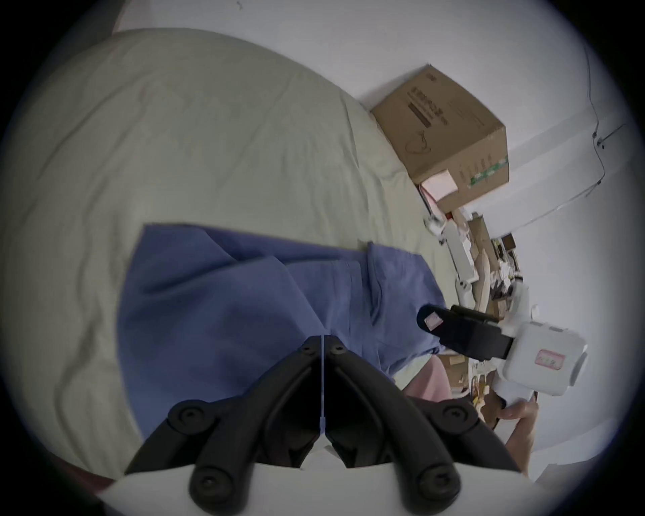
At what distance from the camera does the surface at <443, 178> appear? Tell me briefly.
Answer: Around 69.7 cm.
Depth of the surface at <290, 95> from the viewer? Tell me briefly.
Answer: About 33.5 cm.
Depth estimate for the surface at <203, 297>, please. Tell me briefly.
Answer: 11.9 cm, roughly.
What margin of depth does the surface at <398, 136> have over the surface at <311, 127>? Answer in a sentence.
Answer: Depth difference is 43.5 cm.
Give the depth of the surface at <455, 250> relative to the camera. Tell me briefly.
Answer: Close to 69.6 cm.
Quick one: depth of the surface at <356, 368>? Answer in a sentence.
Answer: It's 7.2 cm away.
